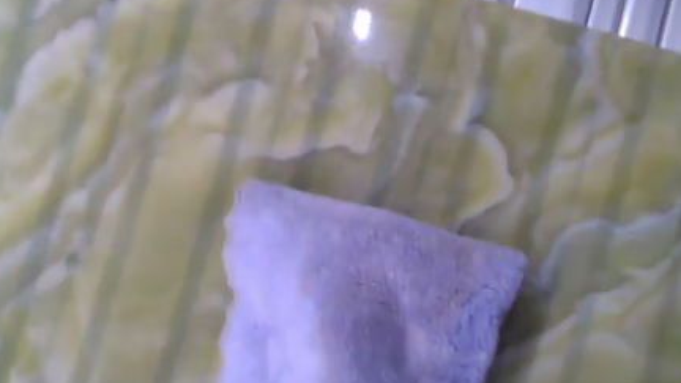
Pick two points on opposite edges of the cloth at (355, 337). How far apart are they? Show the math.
Physical size ≈ 13.0 cm
Opposite edges: (230, 307), (488, 369)
Apparent size = √((488 − 230)² + (369 − 307)²) = 265 px
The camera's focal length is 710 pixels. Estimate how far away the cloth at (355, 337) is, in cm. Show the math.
Depth = focal length × physical size / apparent size = 710 × 13.0 / 265 = 34.8 cm
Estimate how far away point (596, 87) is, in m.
0.373
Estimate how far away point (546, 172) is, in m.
0.371
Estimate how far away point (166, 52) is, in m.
0.372
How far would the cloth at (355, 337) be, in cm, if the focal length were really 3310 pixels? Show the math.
Depth = focal length × physical size / apparent size = 3310 × 13.0 / 265 = 162.4 cm
